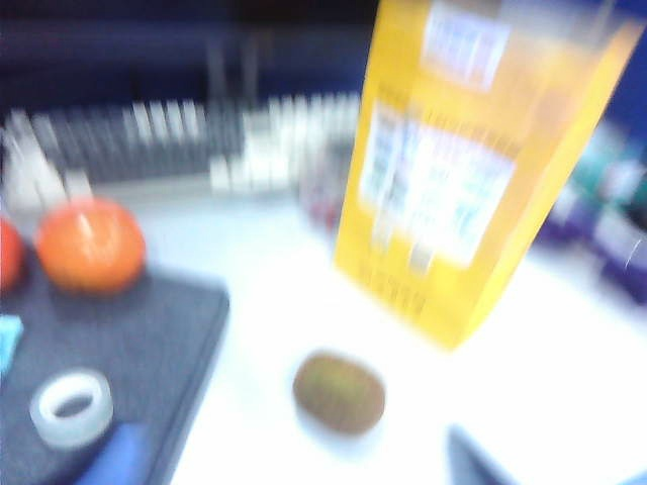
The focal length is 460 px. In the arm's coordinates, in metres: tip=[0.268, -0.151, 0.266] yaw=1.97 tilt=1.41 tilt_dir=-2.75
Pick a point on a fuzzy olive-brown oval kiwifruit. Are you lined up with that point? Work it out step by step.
Fuzzy olive-brown oval kiwifruit: at (334, 388)
Spot straight below the gripper: below the image
Error right in the image ≈ 0.028 m
Error up in the image ≈ 0.142 m
Image right, in the arm's axes = (cos(yaw), sin(yaw)) = (cos(1.97), sin(1.97)) = (-0.389, 0.921)
Image up, in the arm's axes = (-sin(yaw), cos(yaw)) = (-0.921, -0.389)
Move = error right × image right + error up × image up = 0.028 × (-0.389, 0.921) + 0.142 × (-0.921, -0.389) = (-0.142, -0.029) m
Target = tip + move = (0.268, -0.151) + (-0.142, -0.029) = (0.126, -0.180) m
Length of the move = √((-0.142)² + (-0.029)²) = 0.145 m
Lined up (within 0.02 m)? 0.145 ≥ 0.02, so no
